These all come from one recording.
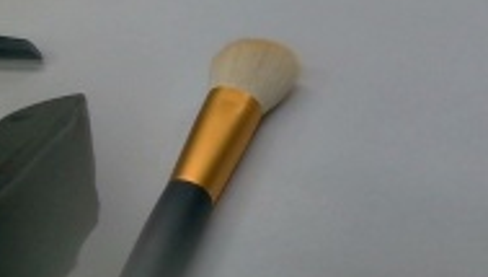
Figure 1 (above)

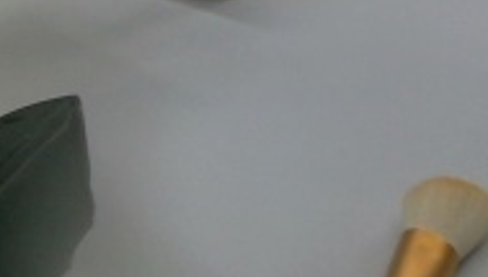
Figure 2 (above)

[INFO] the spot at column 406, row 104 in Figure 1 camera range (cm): 22
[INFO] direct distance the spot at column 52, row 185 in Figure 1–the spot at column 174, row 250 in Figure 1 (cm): 10
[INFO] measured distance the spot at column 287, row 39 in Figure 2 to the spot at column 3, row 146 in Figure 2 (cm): 30
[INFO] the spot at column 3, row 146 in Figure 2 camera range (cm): 8
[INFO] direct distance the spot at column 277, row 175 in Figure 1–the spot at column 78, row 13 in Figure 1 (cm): 16
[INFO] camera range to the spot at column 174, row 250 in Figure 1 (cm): 18
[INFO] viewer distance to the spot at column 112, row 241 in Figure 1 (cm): 20
